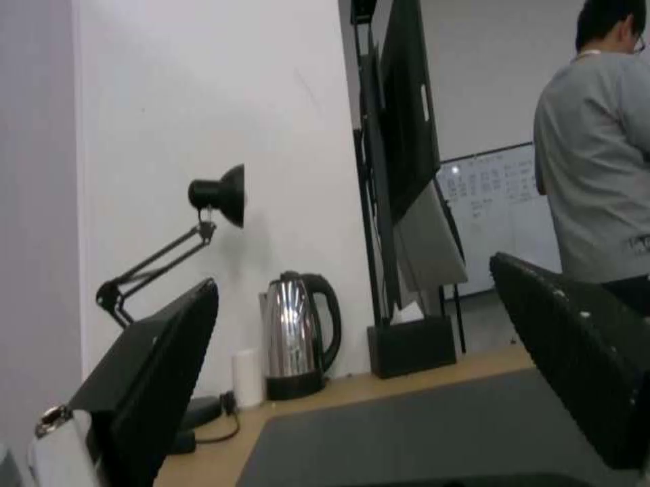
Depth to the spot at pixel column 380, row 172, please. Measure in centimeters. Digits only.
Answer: 114.6
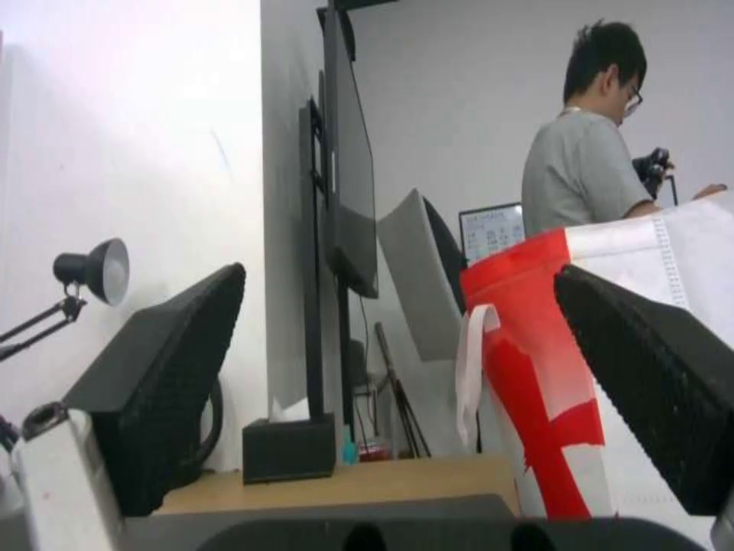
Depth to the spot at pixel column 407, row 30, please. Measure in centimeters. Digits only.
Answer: 377.5
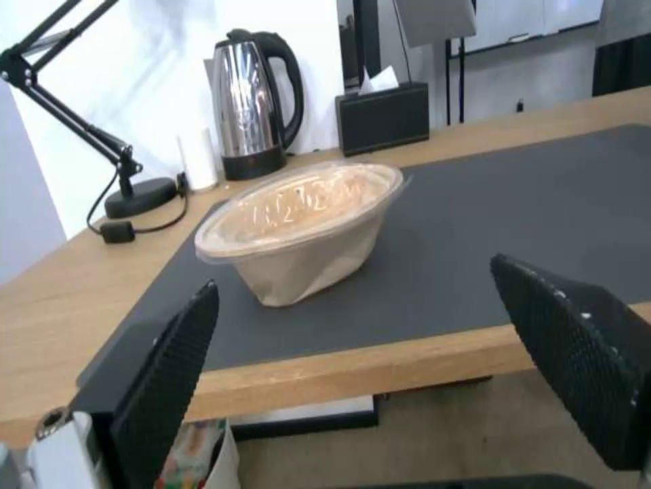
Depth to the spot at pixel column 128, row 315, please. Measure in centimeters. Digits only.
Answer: 37.0
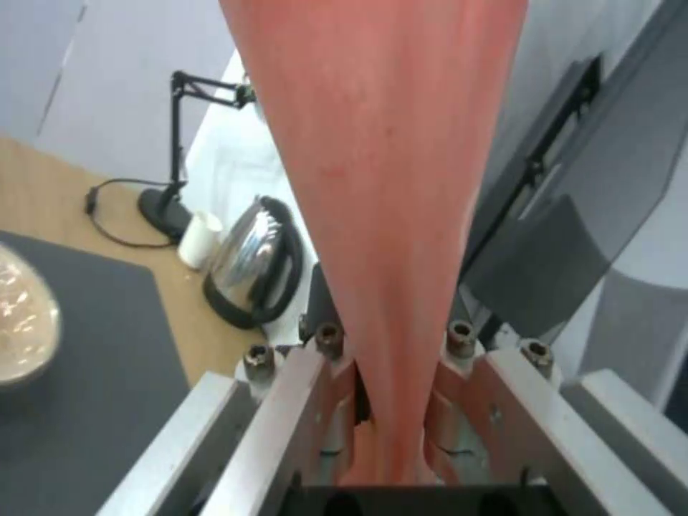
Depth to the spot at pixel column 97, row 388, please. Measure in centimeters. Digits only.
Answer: 49.1
